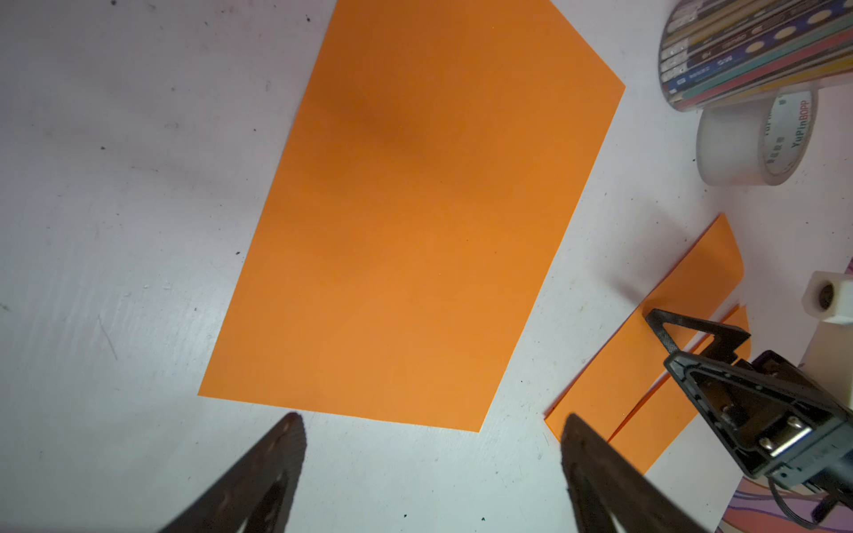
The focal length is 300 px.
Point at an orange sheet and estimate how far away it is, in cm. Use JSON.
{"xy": [460, 102], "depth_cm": 19.1}
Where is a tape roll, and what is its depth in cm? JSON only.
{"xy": [753, 136], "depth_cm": 25.9}
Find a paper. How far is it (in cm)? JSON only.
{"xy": [662, 417], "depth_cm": 38.0}
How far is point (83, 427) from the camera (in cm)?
15.1
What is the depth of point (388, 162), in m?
0.181
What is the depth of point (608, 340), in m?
0.304
